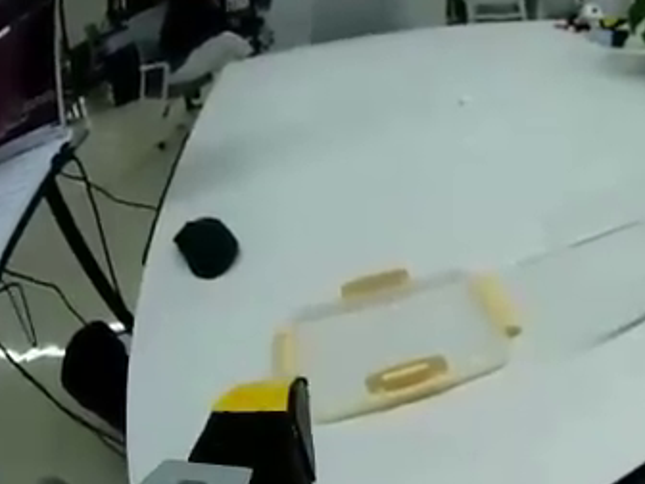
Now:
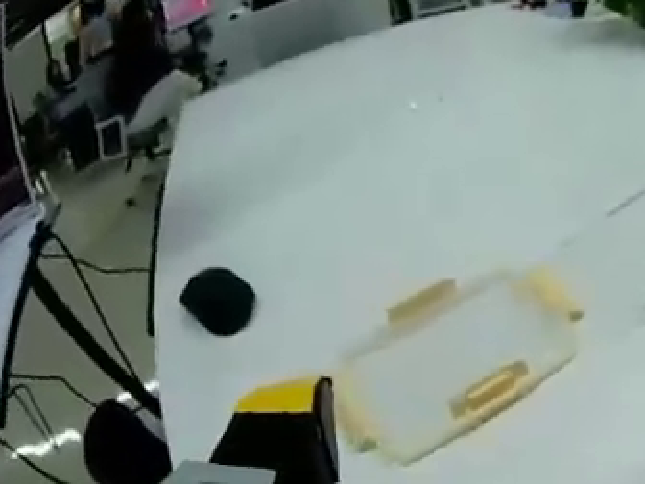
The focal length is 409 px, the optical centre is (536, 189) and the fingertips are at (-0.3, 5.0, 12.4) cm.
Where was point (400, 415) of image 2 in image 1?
[326, 380]
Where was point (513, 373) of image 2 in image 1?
[430, 366]
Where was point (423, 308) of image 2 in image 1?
[373, 290]
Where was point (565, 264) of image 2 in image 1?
[517, 281]
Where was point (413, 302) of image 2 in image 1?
[364, 283]
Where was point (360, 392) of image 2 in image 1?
[298, 352]
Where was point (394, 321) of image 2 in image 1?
[346, 296]
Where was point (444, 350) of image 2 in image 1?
[383, 332]
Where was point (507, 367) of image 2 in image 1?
[426, 359]
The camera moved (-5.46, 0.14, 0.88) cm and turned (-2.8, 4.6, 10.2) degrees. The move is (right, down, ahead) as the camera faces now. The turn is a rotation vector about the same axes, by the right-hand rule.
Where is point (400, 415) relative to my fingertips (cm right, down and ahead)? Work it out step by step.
Same point in image 1: (326, 380)
Lens distortion: too large to triangulate
Depth ≈ 24.7 cm
Right of the camera ≈ -9.7 cm
Down from the camera ≈ 16.1 cm
Offset = (right, down, depth) − fingertips = (-9.7, 16.1, 24.7) − (-0.3, 5.0, 12.4) = (-9.4, 11.1, 12.3) cm
Between the fingers? no
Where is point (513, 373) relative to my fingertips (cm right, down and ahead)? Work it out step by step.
Same point in image 1: (430, 366)
Lens distortion: large, but it has little effect on this depth
With the camera's turn undone = (430, 366) rotated by (2.8, -4.6, -10.2) degrees = (429, 365)
Disparity in x = 429 − 513 = -84 px
Pixels from centre = 429 − 536 = -107 px
Depth = (focal length × move right − pixels from centre × move ahead) / disparity = (409 × (-5.46) − (-107) × 0.88) / (-84) = (-2233.14 − (-94.16)) / (-84) = -2138.98 / (-84) = 25.5 cm
Right of the camera ≈ -1.5 cm
Down from the camera ≈ 12.4 cm
Offset = (right, down, depth) − fingertips = (-1.5, 12.4, 25.5) − (-0.3, 5.0, 12.4) = (-1.2, 7.4, 13.1) cm
Between the fingers? no
